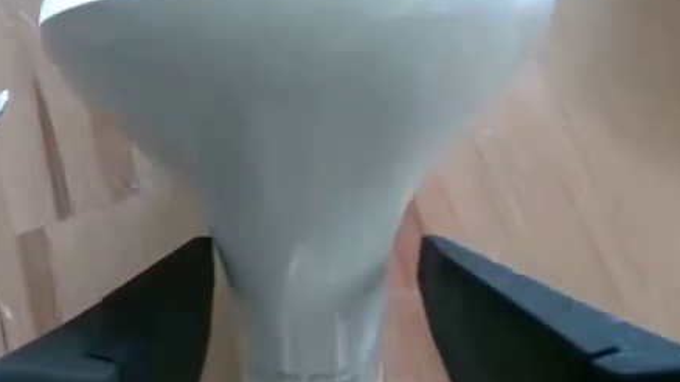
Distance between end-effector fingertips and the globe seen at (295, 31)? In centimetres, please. 6.0 centimetres
